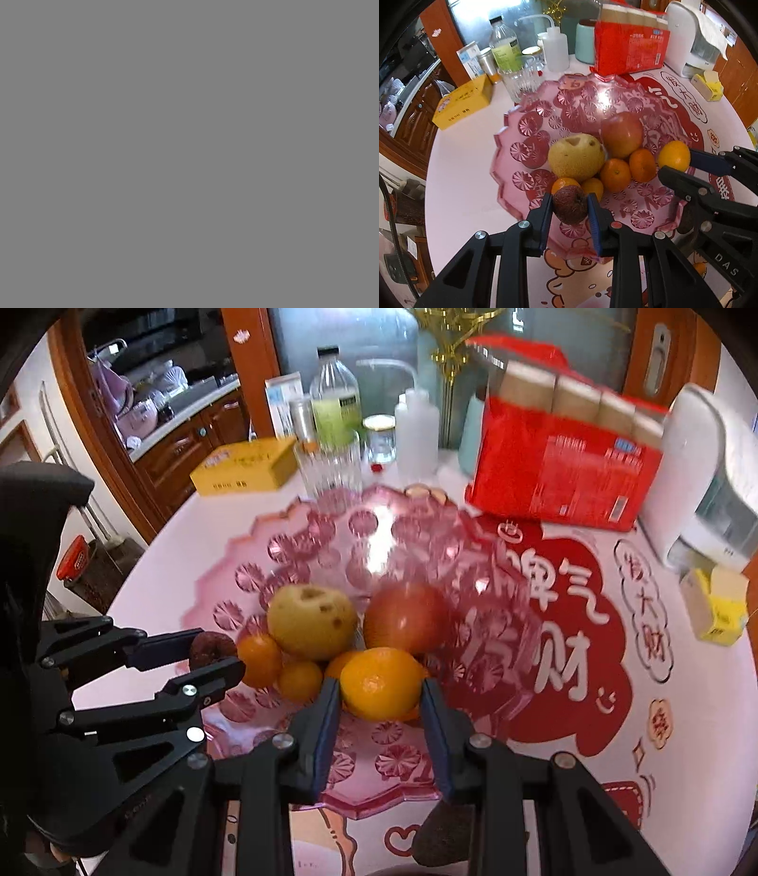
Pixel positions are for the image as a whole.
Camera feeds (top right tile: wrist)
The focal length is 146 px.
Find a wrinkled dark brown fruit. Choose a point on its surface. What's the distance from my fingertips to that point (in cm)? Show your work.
Where the fingertips would meet: pixel (567, 198), depth ≈ 13.1 cm
Wrinkled dark brown fruit: pixel (570, 205), depth ≈ 10.2 cm
Forward = object depth − fingertip depth = 10.2 − 13.1 = -2.9 cm
Right of the fingertips ≈ 0.2 cm
Down from the fingertips ≈ -0.3 cm
Total distance = √(forward² + right² + down²) = √((-2.9)² + 0.2² + (-0.3)²) = 2.9 cm
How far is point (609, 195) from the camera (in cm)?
19.3
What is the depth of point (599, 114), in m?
0.25
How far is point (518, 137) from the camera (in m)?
0.20
